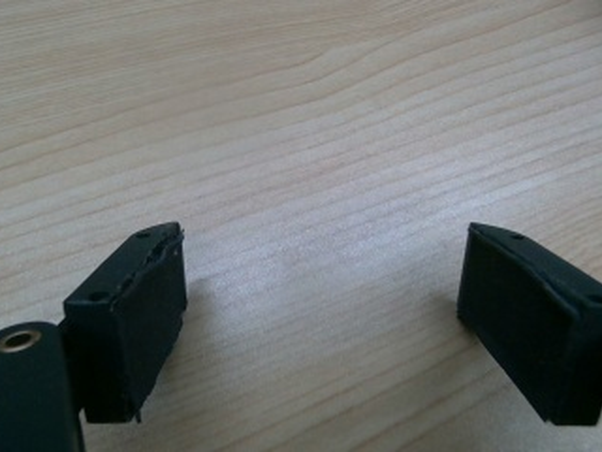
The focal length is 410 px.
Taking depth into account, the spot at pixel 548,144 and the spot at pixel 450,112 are 32 mm apart.
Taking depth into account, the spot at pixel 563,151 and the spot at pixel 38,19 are 200 mm apart.
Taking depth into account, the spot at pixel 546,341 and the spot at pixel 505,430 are 36 mm apart.
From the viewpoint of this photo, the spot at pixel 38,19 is 158 mm away.
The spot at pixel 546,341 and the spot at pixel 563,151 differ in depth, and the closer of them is the spot at pixel 546,341.
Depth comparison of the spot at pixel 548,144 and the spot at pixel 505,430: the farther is the spot at pixel 548,144.
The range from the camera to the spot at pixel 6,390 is 51 mm.
